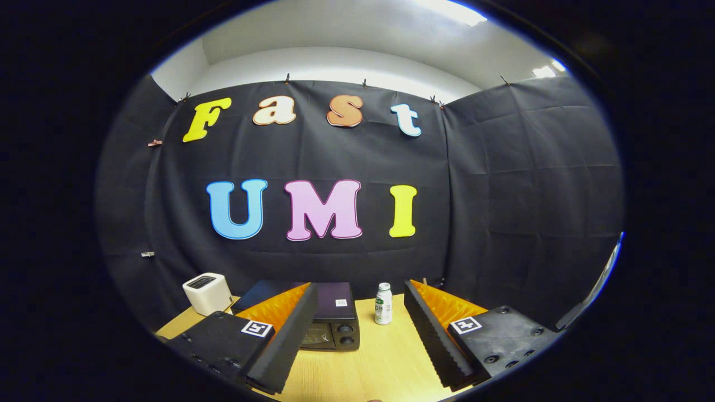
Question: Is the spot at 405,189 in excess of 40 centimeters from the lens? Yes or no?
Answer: Yes

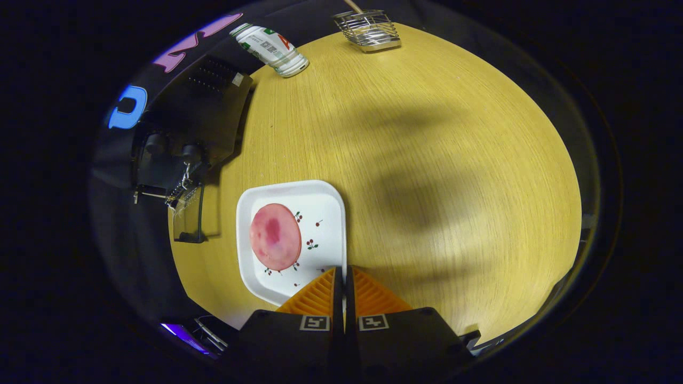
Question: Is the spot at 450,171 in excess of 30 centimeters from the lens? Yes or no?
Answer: No

